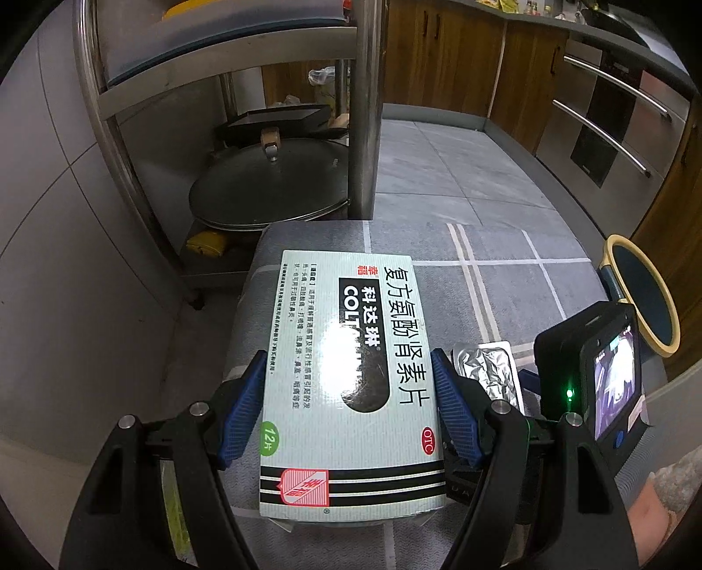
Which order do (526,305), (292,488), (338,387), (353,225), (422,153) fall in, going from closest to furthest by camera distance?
(292,488) < (338,387) < (526,305) < (353,225) < (422,153)

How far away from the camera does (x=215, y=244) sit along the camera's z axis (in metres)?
0.34

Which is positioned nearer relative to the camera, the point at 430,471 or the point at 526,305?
the point at 430,471

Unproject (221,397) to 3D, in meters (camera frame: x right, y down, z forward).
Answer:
(-0.043, 0.037, 0.079)

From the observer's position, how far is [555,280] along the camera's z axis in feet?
0.96

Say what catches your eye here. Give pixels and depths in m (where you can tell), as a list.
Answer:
- yellow-rimmed bin (645, 298)
- pot lid (272, 184): 0.404 m

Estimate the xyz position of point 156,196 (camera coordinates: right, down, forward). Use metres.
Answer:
(-0.387, -0.184, 0.423)

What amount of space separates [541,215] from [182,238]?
112.7 cm

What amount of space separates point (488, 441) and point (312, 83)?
119.7 cm

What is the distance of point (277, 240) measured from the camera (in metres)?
0.32

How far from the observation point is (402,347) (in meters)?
0.11

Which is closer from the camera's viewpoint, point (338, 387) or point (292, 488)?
point (292, 488)

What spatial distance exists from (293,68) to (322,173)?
3.462 feet

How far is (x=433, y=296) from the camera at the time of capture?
0.908 ft

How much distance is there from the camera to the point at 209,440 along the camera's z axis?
0.199 feet

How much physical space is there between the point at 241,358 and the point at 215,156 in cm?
57.9

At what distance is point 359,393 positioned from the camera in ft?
0.32

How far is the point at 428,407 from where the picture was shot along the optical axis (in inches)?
3.78
